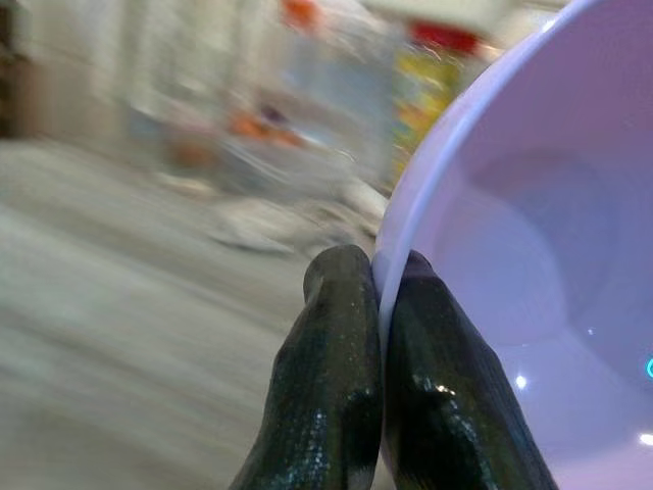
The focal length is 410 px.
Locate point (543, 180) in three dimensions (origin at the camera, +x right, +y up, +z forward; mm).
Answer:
(64, 18, 121)

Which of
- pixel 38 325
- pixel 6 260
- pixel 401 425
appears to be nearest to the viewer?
pixel 401 425

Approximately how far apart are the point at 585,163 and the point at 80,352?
0.752 ft

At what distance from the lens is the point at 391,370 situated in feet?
0.208

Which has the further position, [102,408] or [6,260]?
[6,260]

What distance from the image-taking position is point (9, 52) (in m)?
0.813

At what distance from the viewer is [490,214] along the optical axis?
0.123 meters

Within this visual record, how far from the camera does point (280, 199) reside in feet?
1.472

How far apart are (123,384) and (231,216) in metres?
0.239

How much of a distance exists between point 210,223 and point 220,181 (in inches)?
2.46

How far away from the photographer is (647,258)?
0.436 ft

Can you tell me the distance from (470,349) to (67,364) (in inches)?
7.90

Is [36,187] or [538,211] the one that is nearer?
[538,211]

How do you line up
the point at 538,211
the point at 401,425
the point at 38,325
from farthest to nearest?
the point at 38,325, the point at 538,211, the point at 401,425

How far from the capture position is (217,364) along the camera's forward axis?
22.1cm

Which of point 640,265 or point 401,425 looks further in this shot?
point 640,265

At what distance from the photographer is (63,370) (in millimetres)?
191

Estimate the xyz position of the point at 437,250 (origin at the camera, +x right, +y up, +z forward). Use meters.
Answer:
(0.033, -0.003, 0.121)

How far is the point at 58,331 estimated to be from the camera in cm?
21.2

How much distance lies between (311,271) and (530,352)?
0.101 meters

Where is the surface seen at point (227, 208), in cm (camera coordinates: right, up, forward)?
(-10.4, 3.3, 43.0)

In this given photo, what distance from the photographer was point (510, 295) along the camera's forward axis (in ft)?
0.434

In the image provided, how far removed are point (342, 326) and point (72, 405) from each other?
16.9 centimetres
